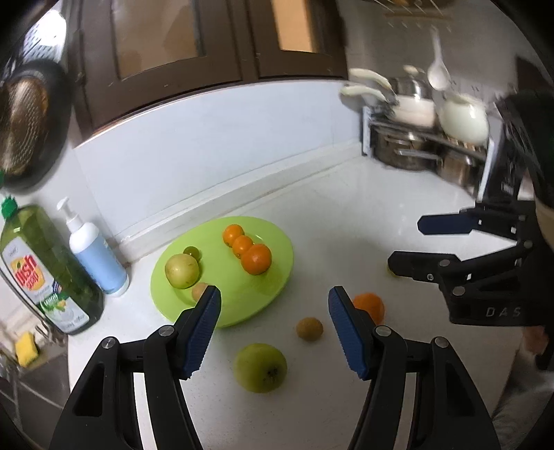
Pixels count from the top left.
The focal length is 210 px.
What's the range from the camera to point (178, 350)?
About 66 mm.
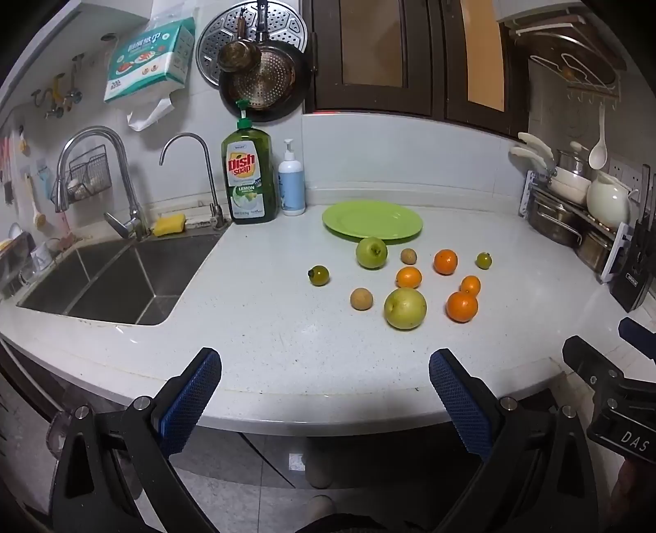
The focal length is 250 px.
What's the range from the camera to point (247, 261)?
About 434 mm.
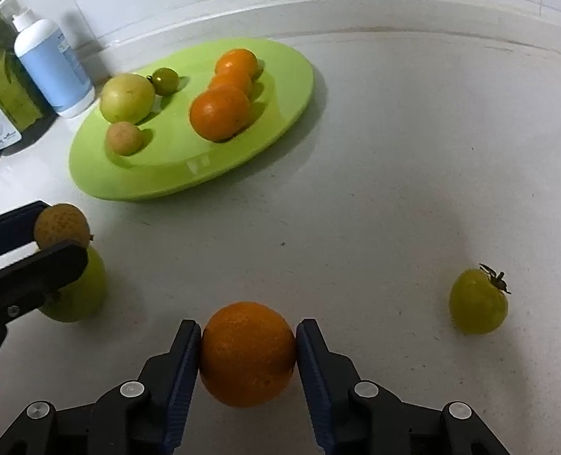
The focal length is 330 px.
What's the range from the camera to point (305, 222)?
About 182 mm.
